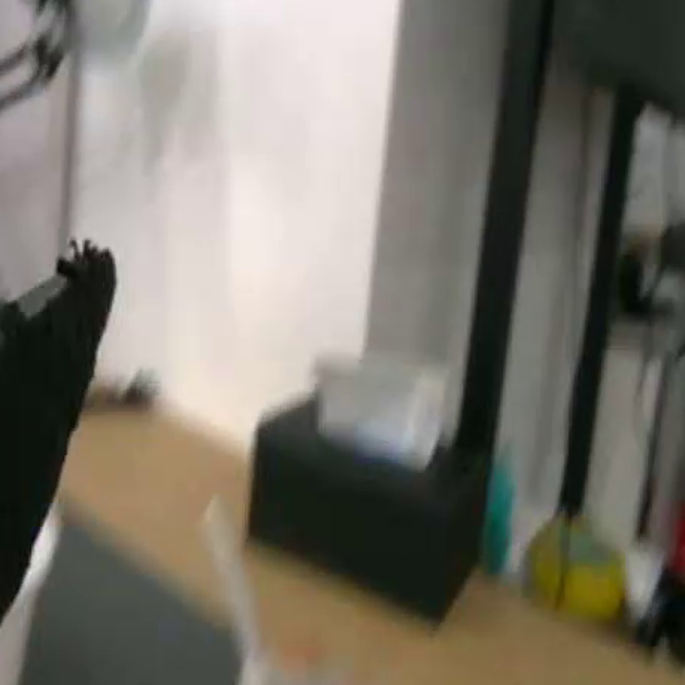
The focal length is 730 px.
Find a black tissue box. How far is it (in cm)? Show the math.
Position in the image: (396, 527)
Edge pixels: (253, 469), (480, 545)
Apparent size = sqrt((480 - 253)^2 + (545 - 469)^2) = 239 px
True size: about 22.6 cm
Distance from the camera = focal length * true size / apparent size = 730 * 22.6 / 239 = 69.0 cm
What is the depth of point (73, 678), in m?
0.515
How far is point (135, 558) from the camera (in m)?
0.666
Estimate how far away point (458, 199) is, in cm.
93.5
